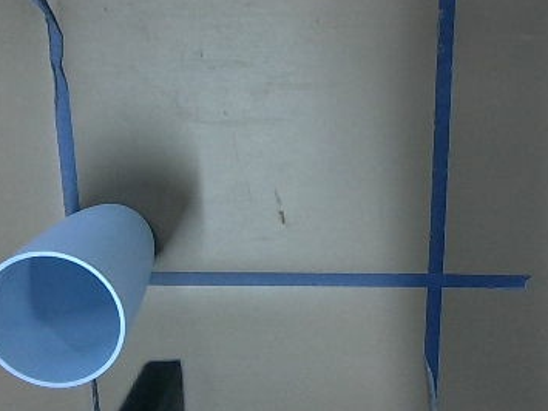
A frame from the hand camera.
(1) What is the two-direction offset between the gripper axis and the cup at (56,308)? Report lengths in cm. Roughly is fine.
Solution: 19 to the left, 9 down
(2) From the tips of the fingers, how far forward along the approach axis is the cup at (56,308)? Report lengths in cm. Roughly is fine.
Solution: 27
